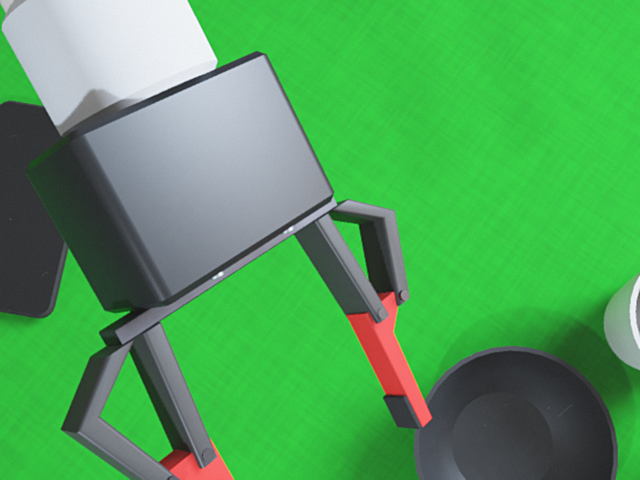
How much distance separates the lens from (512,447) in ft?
1.67

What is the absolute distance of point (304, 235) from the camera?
1.024 ft

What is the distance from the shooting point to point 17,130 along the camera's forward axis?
54.3cm

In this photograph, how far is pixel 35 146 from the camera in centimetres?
54.1

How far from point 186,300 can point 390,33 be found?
14.18 inches

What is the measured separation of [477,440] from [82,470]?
0.26m

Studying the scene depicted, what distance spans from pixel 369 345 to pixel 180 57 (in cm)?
14.3

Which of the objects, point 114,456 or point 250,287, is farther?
point 250,287

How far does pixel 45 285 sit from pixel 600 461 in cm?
38.3

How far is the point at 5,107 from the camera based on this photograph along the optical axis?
0.55 m

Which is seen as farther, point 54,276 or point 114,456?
point 54,276

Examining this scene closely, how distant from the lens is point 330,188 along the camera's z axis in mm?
286

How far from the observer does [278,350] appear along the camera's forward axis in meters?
0.53

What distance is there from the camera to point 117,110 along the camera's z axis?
248 millimetres

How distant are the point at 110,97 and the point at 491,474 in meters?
0.38

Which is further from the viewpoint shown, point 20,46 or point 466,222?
point 466,222

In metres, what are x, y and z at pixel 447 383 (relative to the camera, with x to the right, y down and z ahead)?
(0.082, 0.093, 0.494)

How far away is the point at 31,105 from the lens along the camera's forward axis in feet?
1.79

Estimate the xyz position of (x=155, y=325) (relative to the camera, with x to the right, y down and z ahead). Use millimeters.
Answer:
(-55, 29, 257)

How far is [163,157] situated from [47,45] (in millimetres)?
51

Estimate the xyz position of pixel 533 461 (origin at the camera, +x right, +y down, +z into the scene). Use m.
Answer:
(0.142, 0.147, 0.508)
